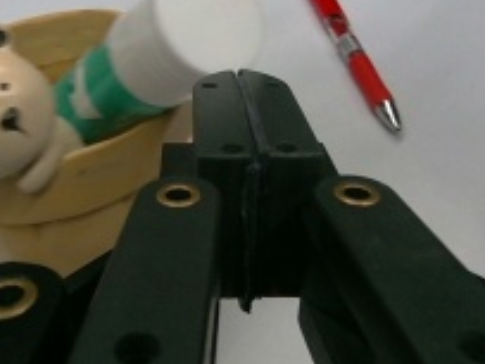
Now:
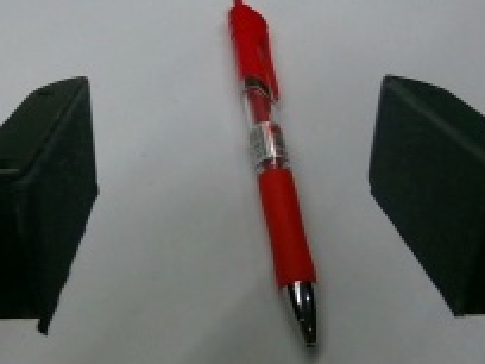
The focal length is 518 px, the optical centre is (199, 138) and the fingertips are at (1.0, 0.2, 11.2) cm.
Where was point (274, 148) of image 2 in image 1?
[356, 45]
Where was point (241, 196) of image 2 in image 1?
[338, 76]
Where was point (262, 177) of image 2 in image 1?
[351, 60]
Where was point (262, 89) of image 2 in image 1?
[340, 20]
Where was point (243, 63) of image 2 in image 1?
[324, 9]
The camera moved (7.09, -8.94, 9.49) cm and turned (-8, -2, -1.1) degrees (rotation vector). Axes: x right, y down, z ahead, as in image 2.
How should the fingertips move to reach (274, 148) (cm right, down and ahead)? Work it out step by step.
Match in image 1: (356, 45)
Lens distortion: small
With the camera's turn undone = (356, 45) rotated by (8, 2, 1.1) degrees = (385, -30)
Shift in y = -30 - 148 = -178 px
Pixels from centre = -30 - 138 = -168 px
Depth = (focal length * move down - pixels from centre * move ahead) / shift = (518 * (-8.94) - (-168) * 9.49) / (-178) = (-4630.92 - (-1594.32)) / (-178) = -3036.6 / (-178) = 17.1 cm
Right of the camera = (x - centre x) * depth / focal length = (274 - 199) * 17.1 / 518 = 2.5 cm
Down from the camera = (y - centre y) * depth / focal length = (148 - 138) * 17.1 / 518 = 0.3 cm
Offset = (right, down, depth) - fingertips = (2.5, 0.3, 17.1) - (1.0, 0.2, 11.2) = (1.5, 0.1, 5.9) cm
Between the fingers? no
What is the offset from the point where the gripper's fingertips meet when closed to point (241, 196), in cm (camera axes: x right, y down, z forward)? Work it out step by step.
Match in image 1: (338, 76)
Lens distortion: small
With the camera's turn undone = (338, 76) rotated by (8, 2, 1.1) degrees = (364, 3)
Shift in y = 3 - 196 = -193 px
Pixels from centre = 3 - 138 = -135 px
Depth = (focal length * move down - pixels from centre * move ahead) / shift = (518 * (-8.94) - (-135) * 9.49) / (-193) = (-4630.92 - (-1281.15)) / (-193) = -3349.77 / (-193) = 17.4 cm
Right of the camera = (x - centre x) * depth / focal length = (241 - 199) * 17.4 / 518 = 1.4 cm
Down from the camera = (y - centre y) * depth / focal length = (196 - 138) * 17.4 / 518 = 1.9 cm
Offset = (right, down, depth) - fingertips = (1.4, 1.9, 17.4) - (1.0, 0.2, 11.2) = (0.4, 1.7, 6.2) cm
Between the fingers? no
